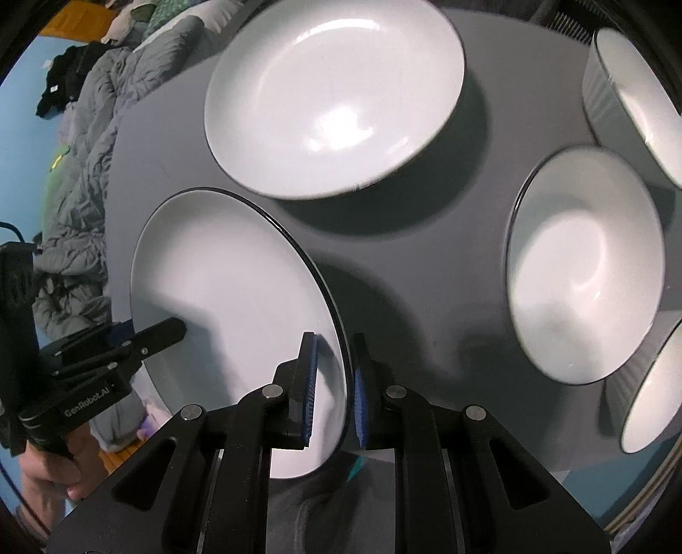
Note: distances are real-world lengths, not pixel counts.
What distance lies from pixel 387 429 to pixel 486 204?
0.427 feet

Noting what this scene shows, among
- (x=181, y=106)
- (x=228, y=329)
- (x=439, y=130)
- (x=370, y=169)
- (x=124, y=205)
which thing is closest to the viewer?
(x=439, y=130)

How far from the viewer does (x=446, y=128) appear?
129 mm

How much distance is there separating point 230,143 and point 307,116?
0.052 metres

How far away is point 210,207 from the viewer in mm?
120

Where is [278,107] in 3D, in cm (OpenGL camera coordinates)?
(-3.4, 11.2, -14.7)

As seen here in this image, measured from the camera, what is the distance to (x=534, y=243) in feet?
0.386

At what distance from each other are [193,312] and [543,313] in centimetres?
22.6

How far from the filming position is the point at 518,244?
0.406ft

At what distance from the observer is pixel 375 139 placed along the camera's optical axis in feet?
0.432

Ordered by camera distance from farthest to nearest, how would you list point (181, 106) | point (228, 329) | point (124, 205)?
1. point (124, 205)
2. point (181, 106)
3. point (228, 329)

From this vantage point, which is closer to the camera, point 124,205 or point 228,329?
point 228,329

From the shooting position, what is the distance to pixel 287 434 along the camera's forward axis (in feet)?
0.204

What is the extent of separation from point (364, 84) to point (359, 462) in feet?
0.921

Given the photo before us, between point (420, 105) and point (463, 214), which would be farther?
point (463, 214)

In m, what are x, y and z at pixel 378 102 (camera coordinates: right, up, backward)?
(0.028, 0.101, -0.127)

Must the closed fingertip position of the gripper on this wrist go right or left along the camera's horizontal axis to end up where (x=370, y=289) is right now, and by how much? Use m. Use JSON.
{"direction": "right", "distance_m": 0.024}

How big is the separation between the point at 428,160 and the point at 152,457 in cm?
18.2

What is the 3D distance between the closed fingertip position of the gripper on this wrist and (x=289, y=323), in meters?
0.025

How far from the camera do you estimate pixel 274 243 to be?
0.117 meters

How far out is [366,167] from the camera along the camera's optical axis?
0.130m

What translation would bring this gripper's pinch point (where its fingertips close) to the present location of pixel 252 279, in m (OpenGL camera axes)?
(-0.042, 0.035, -0.006)

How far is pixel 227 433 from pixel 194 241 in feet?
0.369

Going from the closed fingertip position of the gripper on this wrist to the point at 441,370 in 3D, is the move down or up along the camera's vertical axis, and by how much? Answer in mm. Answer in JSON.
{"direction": "down", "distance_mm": 25}

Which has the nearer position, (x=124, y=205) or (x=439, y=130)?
(x=439, y=130)

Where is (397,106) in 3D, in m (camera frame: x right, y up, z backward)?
(0.038, 0.095, -0.123)

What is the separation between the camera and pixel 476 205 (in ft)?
0.432
